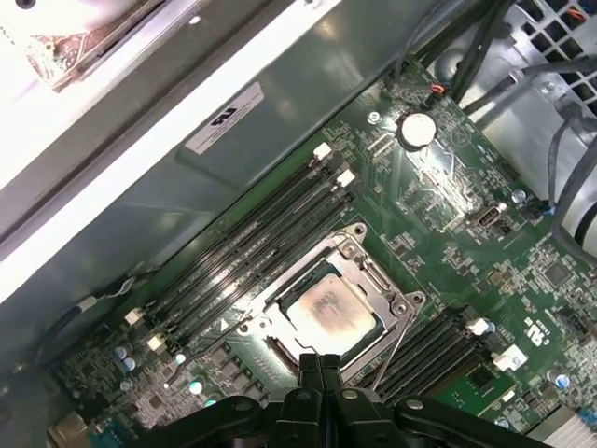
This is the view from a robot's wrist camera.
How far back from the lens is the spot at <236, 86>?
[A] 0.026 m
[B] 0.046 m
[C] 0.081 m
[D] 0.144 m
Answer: [C] 0.081 m
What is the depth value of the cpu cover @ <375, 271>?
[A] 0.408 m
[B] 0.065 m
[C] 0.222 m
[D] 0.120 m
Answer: [C] 0.222 m
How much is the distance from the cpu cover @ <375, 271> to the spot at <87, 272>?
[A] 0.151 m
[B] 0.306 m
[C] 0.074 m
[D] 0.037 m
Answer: [A] 0.151 m
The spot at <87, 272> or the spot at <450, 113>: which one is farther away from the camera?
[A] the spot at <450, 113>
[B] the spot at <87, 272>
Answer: [A] the spot at <450, 113>
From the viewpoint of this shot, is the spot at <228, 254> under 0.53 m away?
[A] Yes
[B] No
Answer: [A] Yes
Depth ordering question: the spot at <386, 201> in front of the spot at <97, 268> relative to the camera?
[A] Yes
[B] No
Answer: [B] No
